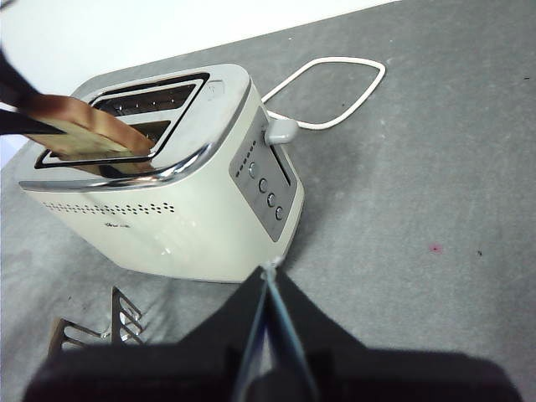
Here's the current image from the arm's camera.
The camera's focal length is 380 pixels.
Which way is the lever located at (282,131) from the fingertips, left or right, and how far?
Just about 0.3 inches to the right.

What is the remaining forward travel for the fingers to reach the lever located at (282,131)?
8.6 inches along the approach axis.

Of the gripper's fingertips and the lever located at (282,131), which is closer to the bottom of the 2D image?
The gripper's fingertips are closer to the bottom edge than the lever located at (282,131).

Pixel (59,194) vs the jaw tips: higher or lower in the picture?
Pixel (59,194) is higher in the picture.

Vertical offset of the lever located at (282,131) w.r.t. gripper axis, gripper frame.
Should be 0.3 inches up.

